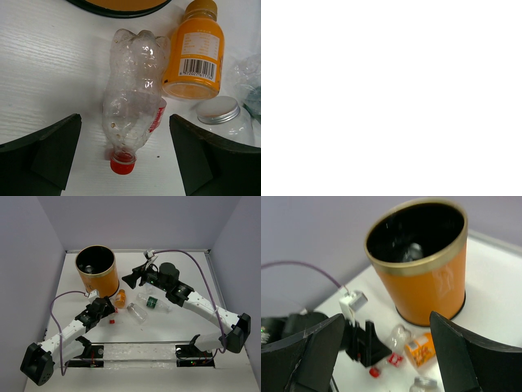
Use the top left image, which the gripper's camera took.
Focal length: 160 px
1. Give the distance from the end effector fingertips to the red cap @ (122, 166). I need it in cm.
6.8 cm
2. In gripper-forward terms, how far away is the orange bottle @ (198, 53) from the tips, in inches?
2.2 in
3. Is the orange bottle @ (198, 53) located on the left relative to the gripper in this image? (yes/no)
No
